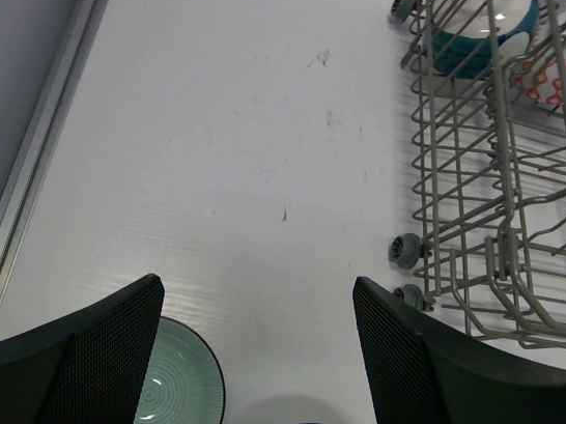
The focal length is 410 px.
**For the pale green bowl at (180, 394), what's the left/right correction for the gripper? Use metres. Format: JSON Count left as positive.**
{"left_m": 0.061}

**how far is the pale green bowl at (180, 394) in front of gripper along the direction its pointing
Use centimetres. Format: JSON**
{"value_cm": 1.6}

